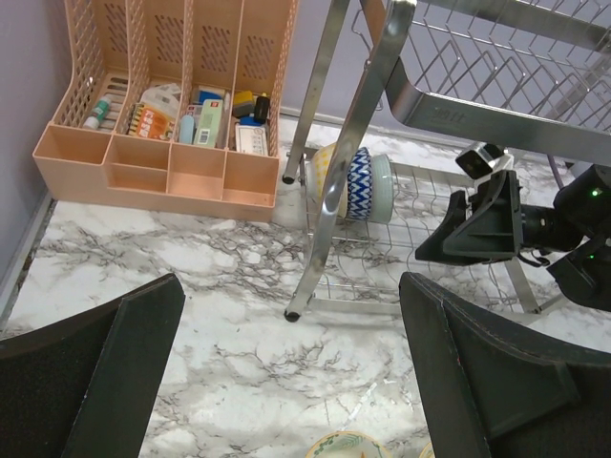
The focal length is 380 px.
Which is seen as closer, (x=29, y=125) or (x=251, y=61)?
(x=29, y=125)

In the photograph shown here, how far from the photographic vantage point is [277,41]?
2.223 feet

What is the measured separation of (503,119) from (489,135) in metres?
0.02

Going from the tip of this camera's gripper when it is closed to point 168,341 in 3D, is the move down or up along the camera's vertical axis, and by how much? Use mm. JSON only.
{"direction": "down", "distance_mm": 20}

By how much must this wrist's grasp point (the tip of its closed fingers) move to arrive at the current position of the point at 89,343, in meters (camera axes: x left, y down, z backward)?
(0.044, 0.007, 0.062)

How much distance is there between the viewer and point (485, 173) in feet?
1.60

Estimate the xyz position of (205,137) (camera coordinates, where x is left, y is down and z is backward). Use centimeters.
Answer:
(16.5, -15.4, -59.6)

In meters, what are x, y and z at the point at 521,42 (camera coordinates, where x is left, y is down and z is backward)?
(-0.405, -0.364, -0.703)

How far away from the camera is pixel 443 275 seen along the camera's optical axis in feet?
2.15

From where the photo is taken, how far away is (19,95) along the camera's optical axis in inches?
19.15

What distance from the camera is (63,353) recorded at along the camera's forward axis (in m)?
0.08

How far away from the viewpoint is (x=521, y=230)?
1.382ft

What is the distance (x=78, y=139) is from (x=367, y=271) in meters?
0.48

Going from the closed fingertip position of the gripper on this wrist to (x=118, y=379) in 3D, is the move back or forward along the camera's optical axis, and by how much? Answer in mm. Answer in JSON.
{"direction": "back", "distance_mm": 49}

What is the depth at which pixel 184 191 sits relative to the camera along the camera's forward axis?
58.6cm

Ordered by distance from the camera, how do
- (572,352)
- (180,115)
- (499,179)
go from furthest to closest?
(180,115) → (499,179) → (572,352)

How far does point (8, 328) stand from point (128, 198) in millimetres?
219

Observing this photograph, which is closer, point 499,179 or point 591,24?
point 499,179

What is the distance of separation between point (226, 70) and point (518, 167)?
28.41 inches

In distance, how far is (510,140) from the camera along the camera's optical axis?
30.7 cm

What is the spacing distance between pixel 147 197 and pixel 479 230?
1.488 feet

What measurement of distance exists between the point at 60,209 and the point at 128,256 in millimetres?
126

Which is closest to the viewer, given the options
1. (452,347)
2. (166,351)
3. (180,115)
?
(452,347)

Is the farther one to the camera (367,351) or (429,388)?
(367,351)

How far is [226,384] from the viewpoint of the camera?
46.6 cm

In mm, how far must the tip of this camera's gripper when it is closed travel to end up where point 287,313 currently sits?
393

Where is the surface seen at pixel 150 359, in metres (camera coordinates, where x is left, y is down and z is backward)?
(0.051, 0.040, -0.119)
